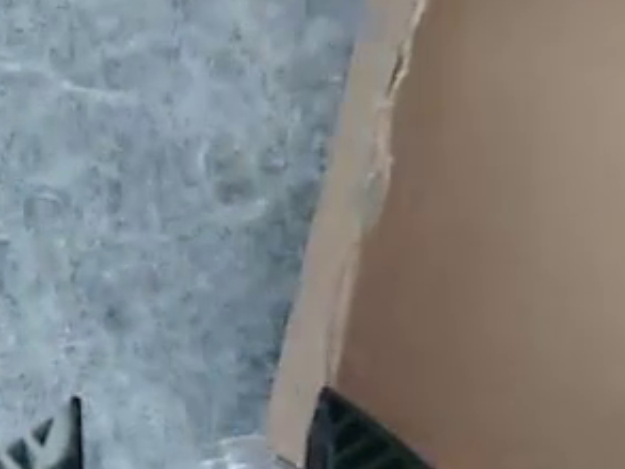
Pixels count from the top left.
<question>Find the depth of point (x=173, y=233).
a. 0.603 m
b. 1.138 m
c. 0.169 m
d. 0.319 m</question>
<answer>c.</answer>
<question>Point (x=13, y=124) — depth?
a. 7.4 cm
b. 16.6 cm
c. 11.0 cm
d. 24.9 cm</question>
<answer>b.</answer>
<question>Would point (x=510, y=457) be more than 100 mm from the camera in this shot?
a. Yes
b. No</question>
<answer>a.</answer>
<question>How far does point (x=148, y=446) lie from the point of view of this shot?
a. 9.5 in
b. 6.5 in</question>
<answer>b.</answer>
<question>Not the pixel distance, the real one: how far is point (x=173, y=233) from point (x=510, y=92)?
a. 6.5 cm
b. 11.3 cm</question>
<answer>a.</answer>
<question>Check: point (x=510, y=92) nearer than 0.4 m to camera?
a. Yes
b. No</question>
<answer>a.</answer>
